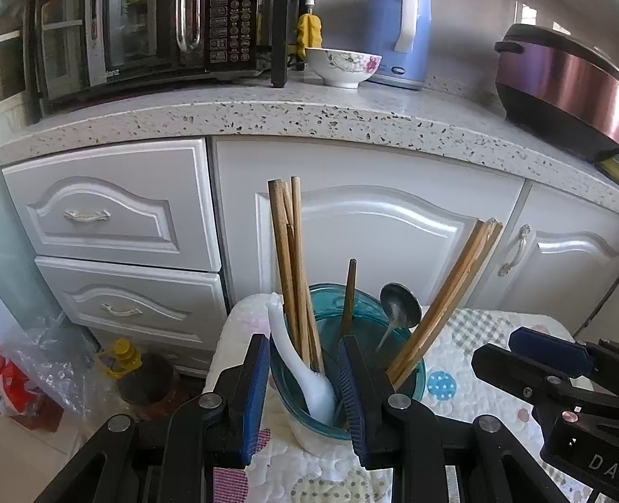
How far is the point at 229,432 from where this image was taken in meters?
0.068

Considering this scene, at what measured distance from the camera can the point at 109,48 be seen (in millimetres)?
330

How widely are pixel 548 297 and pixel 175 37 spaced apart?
0.810m

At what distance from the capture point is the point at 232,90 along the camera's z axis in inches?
14.54

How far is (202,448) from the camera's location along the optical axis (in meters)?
0.059

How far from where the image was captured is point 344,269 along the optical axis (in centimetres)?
47.1

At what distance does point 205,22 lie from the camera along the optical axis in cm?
31.7

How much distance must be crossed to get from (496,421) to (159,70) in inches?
20.70

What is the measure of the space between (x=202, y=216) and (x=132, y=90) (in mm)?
277

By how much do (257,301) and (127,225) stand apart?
23.6cm

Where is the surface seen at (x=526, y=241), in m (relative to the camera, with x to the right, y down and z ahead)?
(0.361, -0.023, 0.413)

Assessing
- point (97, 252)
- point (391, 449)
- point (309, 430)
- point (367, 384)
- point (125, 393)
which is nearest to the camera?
point (391, 449)

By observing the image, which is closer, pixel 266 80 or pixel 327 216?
pixel 327 216

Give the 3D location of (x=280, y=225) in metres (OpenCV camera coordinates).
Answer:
(-0.019, -0.017, 0.202)

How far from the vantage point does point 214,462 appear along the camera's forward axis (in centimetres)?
6.1

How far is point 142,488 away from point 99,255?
1.727 feet

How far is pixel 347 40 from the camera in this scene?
2.021 ft

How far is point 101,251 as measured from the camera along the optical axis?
0.449m

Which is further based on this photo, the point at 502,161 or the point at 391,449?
the point at 502,161

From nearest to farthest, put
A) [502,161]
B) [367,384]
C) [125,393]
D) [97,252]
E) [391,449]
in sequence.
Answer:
[391,449] < [367,384] < [502,161] < [97,252] < [125,393]

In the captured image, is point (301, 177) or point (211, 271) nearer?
point (301, 177)

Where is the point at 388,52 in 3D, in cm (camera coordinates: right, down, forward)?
(15.8, -39.9, 49.8)

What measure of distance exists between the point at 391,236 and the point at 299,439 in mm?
298
